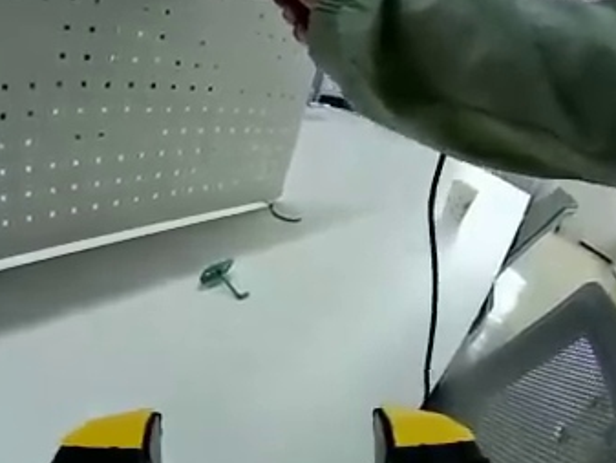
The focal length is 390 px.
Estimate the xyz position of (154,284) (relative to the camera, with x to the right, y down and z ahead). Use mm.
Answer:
(-151, 53, 359)

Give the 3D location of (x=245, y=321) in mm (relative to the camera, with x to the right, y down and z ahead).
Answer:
(-58, 85, 356)

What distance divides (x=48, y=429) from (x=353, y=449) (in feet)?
0.717

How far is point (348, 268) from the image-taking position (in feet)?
1.678

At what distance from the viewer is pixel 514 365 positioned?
0.291 metres

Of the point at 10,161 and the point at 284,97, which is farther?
the point at 284,97

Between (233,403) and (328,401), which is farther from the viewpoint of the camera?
(328,401)

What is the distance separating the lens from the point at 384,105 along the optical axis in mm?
223

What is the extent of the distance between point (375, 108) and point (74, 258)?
1.060ft

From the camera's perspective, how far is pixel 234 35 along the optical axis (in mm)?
393

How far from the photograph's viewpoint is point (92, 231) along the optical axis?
0.367 m

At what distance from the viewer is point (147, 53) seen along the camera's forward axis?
0.320 m

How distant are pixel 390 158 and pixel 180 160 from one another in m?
0.972

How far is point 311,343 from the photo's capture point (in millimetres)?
357

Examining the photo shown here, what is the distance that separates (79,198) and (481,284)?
0.592 m

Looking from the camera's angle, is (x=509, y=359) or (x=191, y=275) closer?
(x=509, y=359)

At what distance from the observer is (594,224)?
13.893 feet
